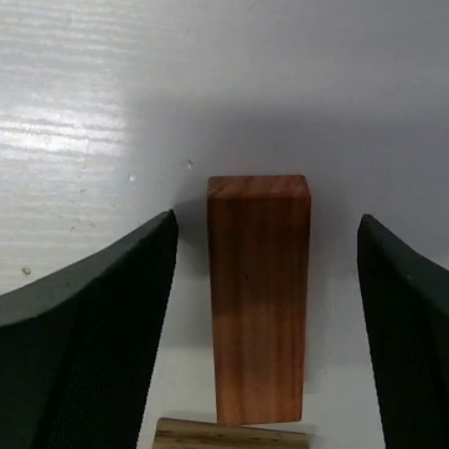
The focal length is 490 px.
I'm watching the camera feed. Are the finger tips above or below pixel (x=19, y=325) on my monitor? Above
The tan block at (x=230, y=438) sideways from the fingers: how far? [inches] left 0.5
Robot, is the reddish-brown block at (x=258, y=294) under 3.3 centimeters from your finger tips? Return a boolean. True
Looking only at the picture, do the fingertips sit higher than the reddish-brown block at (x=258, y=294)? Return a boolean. True
